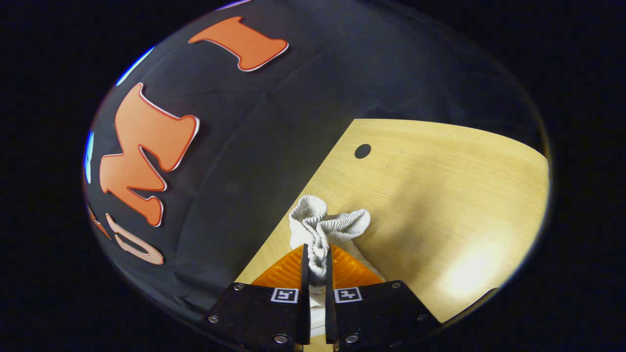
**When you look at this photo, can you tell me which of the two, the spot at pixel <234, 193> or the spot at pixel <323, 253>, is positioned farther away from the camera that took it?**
the spot at pixel <234, 193>

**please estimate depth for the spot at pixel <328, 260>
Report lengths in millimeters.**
108 millimetres

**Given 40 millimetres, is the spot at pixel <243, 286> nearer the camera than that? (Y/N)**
N

